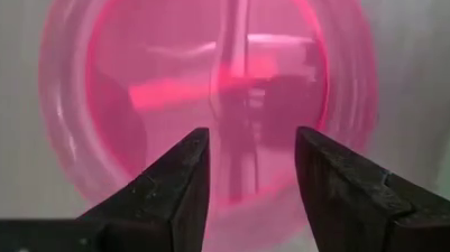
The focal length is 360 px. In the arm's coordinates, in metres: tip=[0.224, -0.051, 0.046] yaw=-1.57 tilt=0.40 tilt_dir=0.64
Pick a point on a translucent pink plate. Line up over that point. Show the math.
Translucent pink plate: pixel (209, 65)
Where the gripper would land: (274, 123)
Offset right in the picture ~ -0.031 m
Offset up in the picture ~ 0.027 m
Picture right, in the arm's axes = (cos(yaw), sin(yaw)) = (cos(-1.57), sin(-1.57)) = (0.001, -1.000)
Picture up, in the arm's axes = (-sin(yaw), cos(yaw)) = (1.000, 0.001)
Move = offset right * picture right + offset up * picture up = -0.031 * (0.001, -1.000) + 0.027 * (1.000, 0.001) = (0.027, 0.031) m
New position = tip + move = (0.224, -0.051) + (0.027, 0.031) = (0.251, -0.020) m
Distance to move = sqrt(0.027**2 + 0.031**2) = 0.041 m
Lined up already (within 0.02 m)? 0.041 >= 0.02, so no
